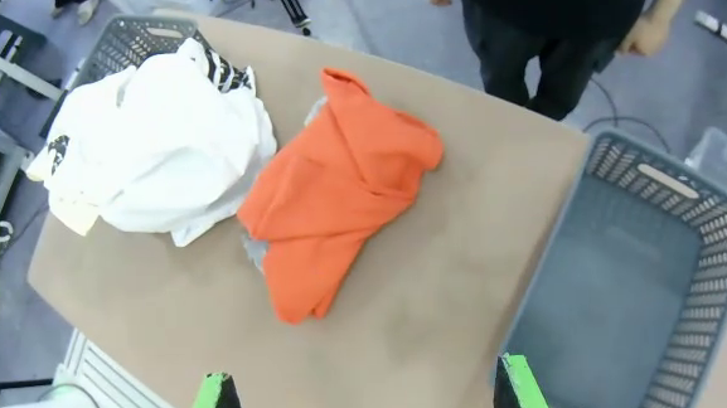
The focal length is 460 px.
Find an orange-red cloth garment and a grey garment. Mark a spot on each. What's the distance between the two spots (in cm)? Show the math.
Orange-red cloth garment: at (349, 174), depth ≈ 53.1 cm
Grey garment: at (503, 45), depth ≈ 81.7 cm
Offset across the image ≈ 42.0 cm
Depth offset = 81.7 − 53.1 = 28.6 cm
Total distance = √(offset across the image² + depth offset²) = √(42.0² + 28.6²) = 50.8 cm
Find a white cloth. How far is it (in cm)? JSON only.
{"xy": [153, 151], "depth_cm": 50.1}
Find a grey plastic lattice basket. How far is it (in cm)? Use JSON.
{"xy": [130, 39], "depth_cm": 64.4}
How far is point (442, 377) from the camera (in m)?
0.55
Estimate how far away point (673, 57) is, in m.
1.41
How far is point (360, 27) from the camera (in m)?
1.61
